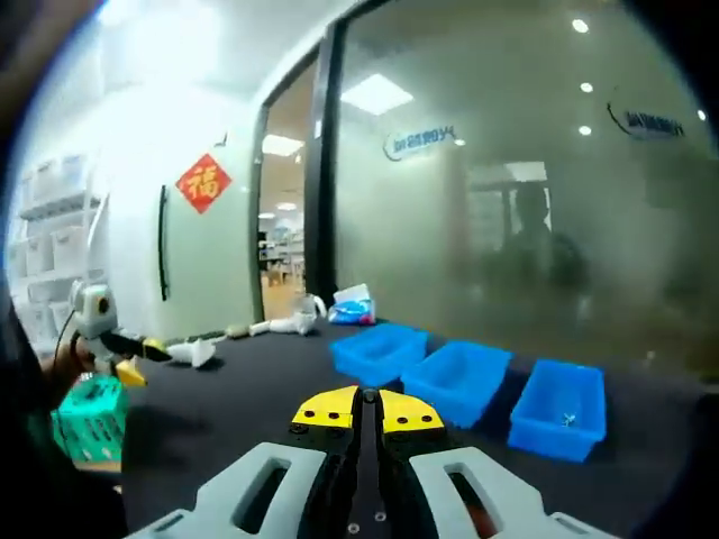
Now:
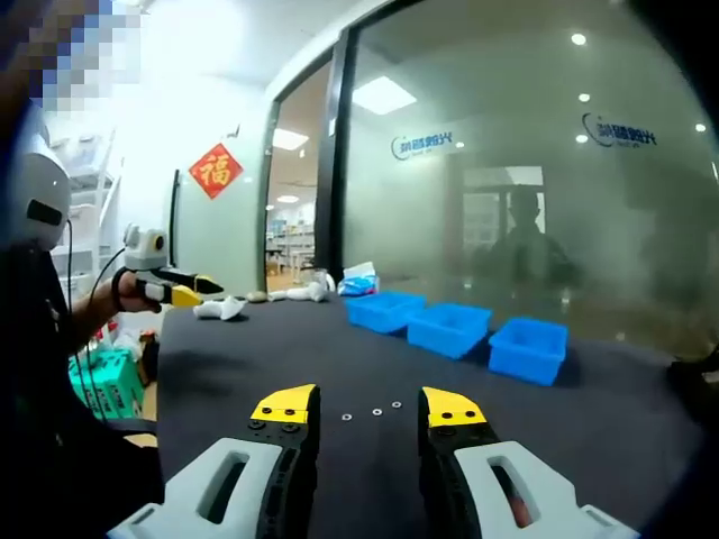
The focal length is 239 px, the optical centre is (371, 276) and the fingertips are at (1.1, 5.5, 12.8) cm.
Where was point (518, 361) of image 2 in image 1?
[545, 439]
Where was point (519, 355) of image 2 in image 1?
[547, 434]
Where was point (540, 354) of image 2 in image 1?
[574, 432]
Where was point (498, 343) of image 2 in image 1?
[521, 420]
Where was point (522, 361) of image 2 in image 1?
[551, 439]
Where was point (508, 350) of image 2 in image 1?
[533, 428]
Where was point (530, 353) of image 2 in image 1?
[562, 431]
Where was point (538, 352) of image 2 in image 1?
[571, 428]
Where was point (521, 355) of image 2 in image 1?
[550, 434]
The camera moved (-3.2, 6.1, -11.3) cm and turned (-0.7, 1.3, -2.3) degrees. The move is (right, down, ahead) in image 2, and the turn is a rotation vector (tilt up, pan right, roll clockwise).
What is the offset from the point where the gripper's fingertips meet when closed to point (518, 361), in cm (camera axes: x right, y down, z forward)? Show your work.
Same point in image 1: (545, 439)
Lens distortion: too large to triangulate
Depth ~ 27.9 cm
Right of the camera ~ 21.1 cm
Down from the camera ~ 12.1 cm
From the fingertips = (right, down, depth) - fingertips = (21.1, 12.1, 27.9) - (1.1, 5.5, 12.8) = (20.0, 6.6, 15.1) cm
Between the fingers? no
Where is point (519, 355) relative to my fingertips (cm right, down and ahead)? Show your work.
Same point in image 1: (547, 434)
Lens distortion: too large to triangulate
Depth ~ 27.6 cm
Right of the camera ~ 20.9 cm
Down from the camera ~ 11.1 cm
From the fingertips = (right, down, depth) - fingertips = (20.9, 11.1, 27.6) - (1.1, 5.5, 12.8) = (19.8, 5.6, 14.8) cm
Between the fingers? no
